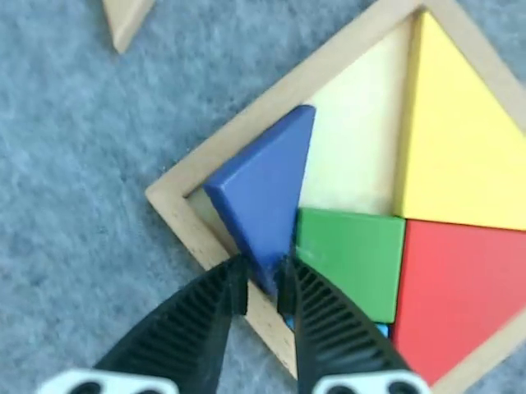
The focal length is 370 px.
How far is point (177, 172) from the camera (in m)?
0.126
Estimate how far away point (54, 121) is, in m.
0.131
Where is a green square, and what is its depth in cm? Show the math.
Position in the image: (349, 250)
Opposite edges: (299, 259), (400, 271)
Size in the image = sqrt((400 - 299)^2 + (271 - 259)^2) = 102 px
Physical size: about 3.5 cm
Depth = focal length * physical size / size in the image = 370 * 3.5 / 102 = 12.7 cm
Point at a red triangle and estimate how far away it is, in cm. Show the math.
Position in the image: (460, 295)
Opposite edges: (453, 367), (469, 226)
Size in the image = sqrt((469 - 453)^2 + (367 - 226)^2) = 142 px
Physical size: about 4.9 cm
Depth = focal length * physical size / size in the image = 370 * 4.9 / 142 = 12.8 cm
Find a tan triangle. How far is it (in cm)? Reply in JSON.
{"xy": [126, 21], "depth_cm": 12.4}
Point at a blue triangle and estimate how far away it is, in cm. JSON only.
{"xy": [263, 190], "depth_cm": 11.7}
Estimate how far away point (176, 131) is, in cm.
13.3
